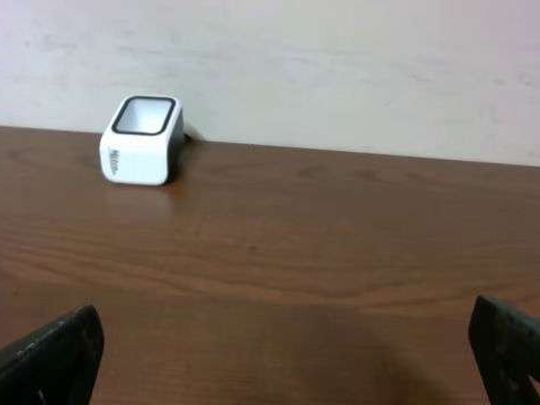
(1) How far is it from the spot at column 152, row 62 over to the spot at column 176, row 191?
[a] 22.4 centimeters
[b] 39.8 centimeters
[c] 70.8 centimeters
[d] 12.6 centimeters
Solution: a
(2) How far is the spot at column 152, row 62 from where the picture was taken?
[a] 26.3 centimeters
[b] 5.9 centimeters
[c] 55.8 centimeters
[d] 12.4 centimeters
Solution: c
(3) Please tell me the depth of the spot at column 28, row 252 as seen from the camera.
[a] 23.0 centimeters
[b] 36.5 centimeters
Solution: b
